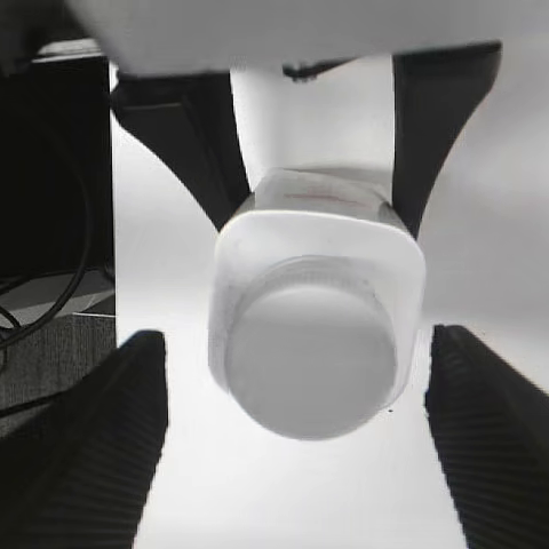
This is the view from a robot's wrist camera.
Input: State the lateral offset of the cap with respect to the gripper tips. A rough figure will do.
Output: 2mm right
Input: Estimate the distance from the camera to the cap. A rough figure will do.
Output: Approximately 123mm
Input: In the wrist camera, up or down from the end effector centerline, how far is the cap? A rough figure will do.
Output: 1mm up
